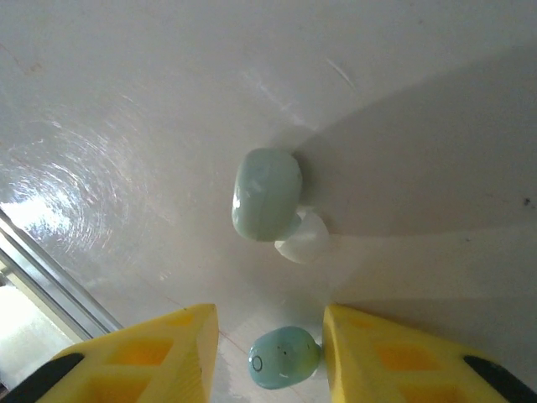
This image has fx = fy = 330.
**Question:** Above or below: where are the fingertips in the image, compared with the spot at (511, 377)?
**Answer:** Above.

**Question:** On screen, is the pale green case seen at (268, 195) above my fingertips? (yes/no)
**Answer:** Yes.

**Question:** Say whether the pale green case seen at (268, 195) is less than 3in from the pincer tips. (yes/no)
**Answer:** yes

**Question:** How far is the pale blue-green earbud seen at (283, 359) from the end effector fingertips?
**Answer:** 11mm.

